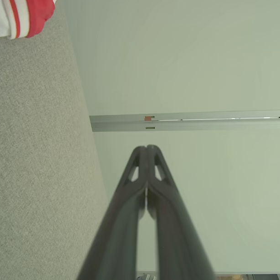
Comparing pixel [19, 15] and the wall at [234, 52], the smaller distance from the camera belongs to pixel [19, 15].
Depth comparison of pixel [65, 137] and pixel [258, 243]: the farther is pixel [258, 243].
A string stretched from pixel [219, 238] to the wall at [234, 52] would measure 35 in.
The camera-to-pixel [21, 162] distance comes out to 9 in.
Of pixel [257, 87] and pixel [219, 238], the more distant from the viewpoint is pixel [219, 238].
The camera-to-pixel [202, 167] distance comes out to 36 in.
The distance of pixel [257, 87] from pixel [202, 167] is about 14 in.
